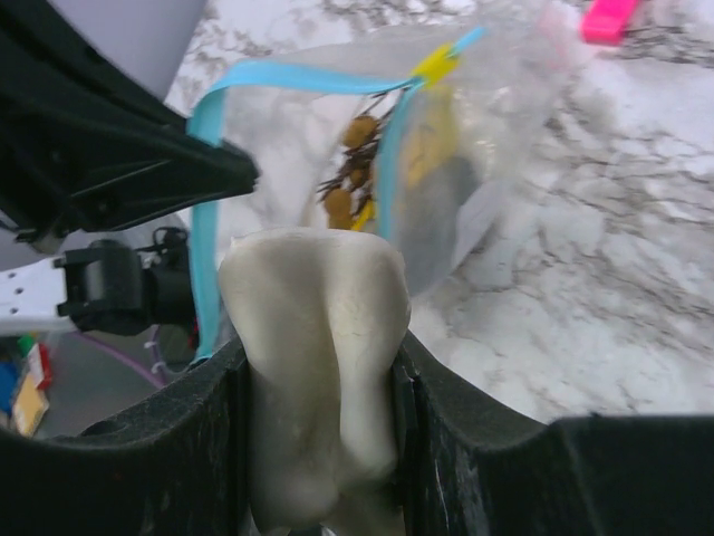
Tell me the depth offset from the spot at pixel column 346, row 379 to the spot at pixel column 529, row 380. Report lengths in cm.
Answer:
about 22.6 cm
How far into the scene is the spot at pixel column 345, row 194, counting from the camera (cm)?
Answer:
about 36.3 cm
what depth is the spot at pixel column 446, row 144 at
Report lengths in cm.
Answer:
about 37.8 cm
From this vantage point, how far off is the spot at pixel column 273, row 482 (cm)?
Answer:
about 10.2 cm
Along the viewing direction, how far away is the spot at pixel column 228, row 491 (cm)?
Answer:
about 8.7 cm
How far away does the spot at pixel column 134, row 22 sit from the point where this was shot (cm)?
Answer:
about 60.7 cm
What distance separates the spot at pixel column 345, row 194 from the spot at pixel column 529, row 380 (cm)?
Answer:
about 18.6 cm
